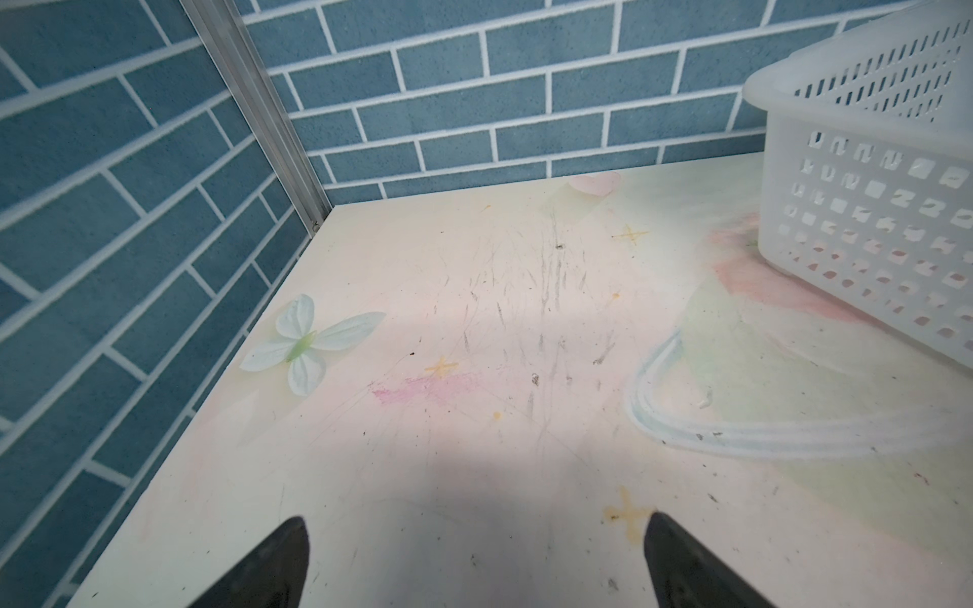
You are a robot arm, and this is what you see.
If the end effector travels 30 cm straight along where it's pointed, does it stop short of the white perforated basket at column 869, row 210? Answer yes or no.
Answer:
No
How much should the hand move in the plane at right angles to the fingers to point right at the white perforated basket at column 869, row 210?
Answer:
20.2 cm right and 5.9 cm up
